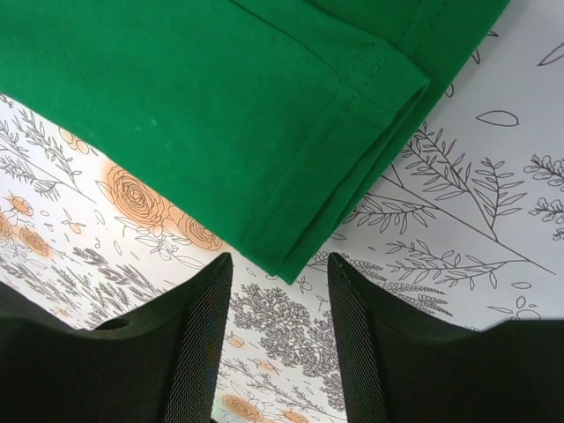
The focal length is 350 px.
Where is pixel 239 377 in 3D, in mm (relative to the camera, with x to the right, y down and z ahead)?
(-34, 128, 272)

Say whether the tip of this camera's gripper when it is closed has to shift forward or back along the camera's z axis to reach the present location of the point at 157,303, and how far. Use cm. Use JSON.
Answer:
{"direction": "back", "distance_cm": 5.8}

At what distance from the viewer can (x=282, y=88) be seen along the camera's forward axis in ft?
0.395

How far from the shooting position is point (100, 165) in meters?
0.186

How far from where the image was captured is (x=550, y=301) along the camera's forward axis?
0.135 metres

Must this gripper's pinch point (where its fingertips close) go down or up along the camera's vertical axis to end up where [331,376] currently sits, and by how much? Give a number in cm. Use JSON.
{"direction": "down", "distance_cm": 8.6}

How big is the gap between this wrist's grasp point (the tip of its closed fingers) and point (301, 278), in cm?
3.5

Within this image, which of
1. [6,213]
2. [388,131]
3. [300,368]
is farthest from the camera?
[6,213]

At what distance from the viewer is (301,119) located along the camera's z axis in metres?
0.124

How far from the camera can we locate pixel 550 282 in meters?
0.130

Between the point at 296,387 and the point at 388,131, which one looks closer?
the point at 388,131

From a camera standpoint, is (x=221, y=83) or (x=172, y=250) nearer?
(x=221, y=83)

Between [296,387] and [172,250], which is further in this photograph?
[296,387]

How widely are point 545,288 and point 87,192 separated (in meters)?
0.233

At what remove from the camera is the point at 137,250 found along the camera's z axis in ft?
0.724

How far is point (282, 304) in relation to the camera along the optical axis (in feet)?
0.649

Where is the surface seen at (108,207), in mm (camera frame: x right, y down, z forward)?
(-104, -5, 206)

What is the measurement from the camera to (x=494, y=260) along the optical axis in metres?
0.133

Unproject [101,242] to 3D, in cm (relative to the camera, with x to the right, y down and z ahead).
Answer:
(-12.1, 1.8, 23.1)

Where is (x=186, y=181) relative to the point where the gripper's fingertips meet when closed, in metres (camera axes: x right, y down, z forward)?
(-0.044, -0.035, 0.015)

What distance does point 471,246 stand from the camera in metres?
0.134

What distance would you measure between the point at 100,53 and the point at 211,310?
0.384 ft

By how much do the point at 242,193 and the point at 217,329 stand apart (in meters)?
0.061

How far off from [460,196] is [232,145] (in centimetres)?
8.9

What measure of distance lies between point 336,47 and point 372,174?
0.045 meters

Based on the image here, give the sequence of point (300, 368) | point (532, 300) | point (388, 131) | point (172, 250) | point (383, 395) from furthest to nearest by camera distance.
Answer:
point (300, 368) > point (172, 250) > point (532, 300) > point (388, 131) > point (383, 395)
